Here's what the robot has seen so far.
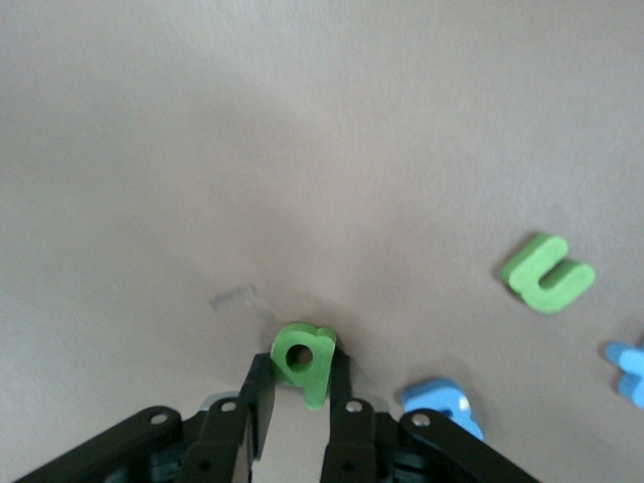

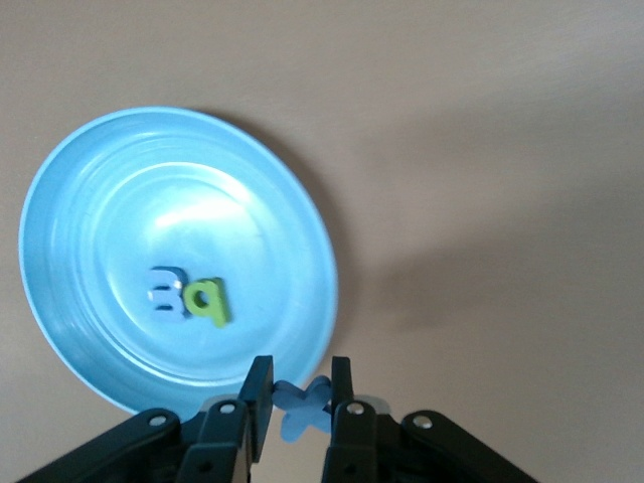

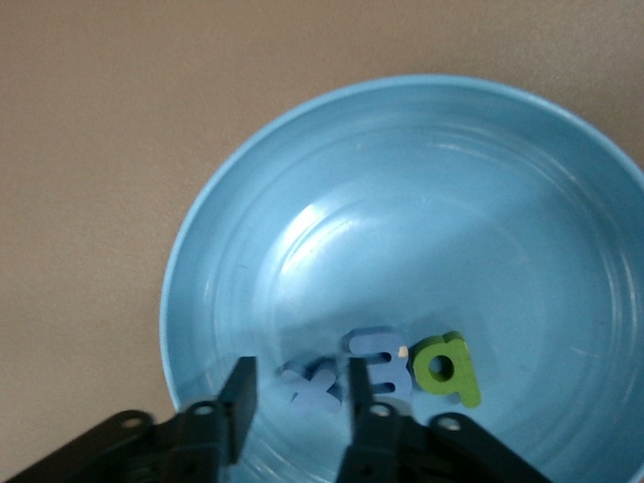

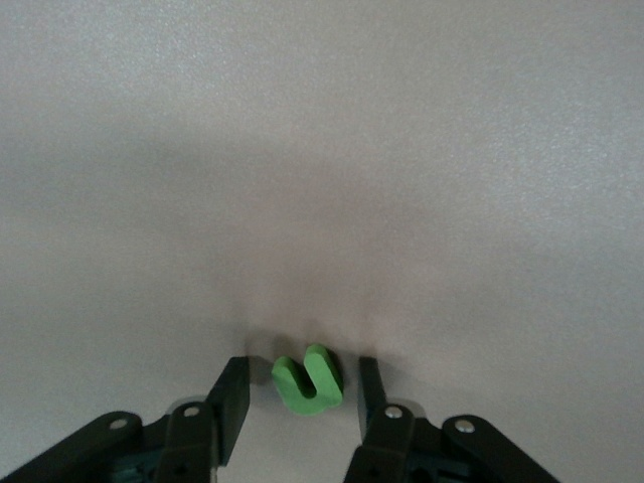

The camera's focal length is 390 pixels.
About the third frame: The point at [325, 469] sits 181 mm from the camera.
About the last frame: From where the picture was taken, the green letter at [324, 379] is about 149 mm away.
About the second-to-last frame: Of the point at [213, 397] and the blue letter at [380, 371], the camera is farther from the blue letter at [380, 371].
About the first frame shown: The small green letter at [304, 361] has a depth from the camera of 158 mm.
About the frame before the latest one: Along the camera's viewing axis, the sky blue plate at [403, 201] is 162 mm out.
